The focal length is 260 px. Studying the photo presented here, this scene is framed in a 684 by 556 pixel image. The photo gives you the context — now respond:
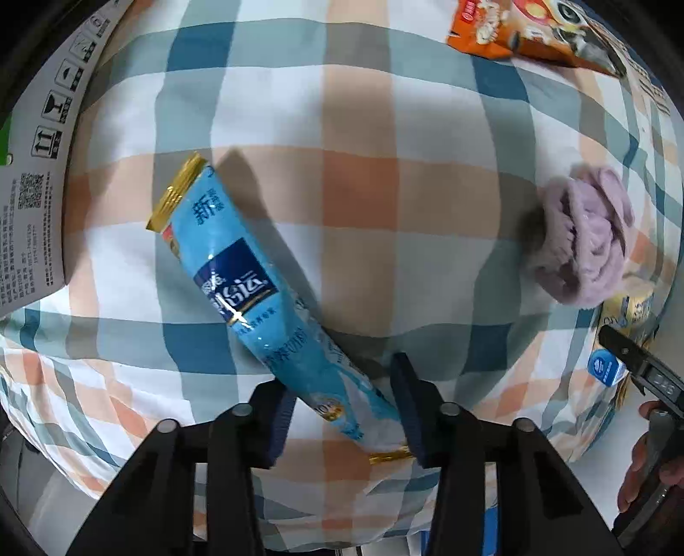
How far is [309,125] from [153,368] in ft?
0.420

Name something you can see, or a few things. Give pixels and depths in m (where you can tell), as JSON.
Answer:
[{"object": "checked cloth", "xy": [384, 205], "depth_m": 0.093}, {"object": "crumpled lilac cloth", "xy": [581, 239]}, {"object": "white printed carton", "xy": [38, 180]}, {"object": "long light-blue snack packet", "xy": [252, 294], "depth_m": 0.082}, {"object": "orange snack bag", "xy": [530, 34]}]

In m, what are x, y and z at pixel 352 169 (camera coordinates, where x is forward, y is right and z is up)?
(0.089, 0.003, 0.044)

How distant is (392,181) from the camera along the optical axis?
0.091 m

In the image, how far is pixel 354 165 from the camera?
0.088m

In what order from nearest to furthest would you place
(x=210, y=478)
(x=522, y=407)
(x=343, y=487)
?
(x=210, y=478)
(x=343, y=487)
(x=522, y=407)

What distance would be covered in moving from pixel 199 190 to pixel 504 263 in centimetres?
12.6

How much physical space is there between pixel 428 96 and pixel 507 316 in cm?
10.8

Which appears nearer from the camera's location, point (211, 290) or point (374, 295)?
point (211, 290)

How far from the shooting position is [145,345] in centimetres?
9.3

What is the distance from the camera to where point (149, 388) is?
4.00 inches

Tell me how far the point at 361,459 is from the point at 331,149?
15.7cm

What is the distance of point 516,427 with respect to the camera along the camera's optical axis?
6.4cm

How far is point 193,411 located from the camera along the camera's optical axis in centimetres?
10.9

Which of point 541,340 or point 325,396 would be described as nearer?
point 325,396

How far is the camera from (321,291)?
3.93 inches

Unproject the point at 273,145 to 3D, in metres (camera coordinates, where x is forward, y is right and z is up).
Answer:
(0.083, -0.026, 0.054)

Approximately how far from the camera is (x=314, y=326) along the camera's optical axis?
9.5 cm
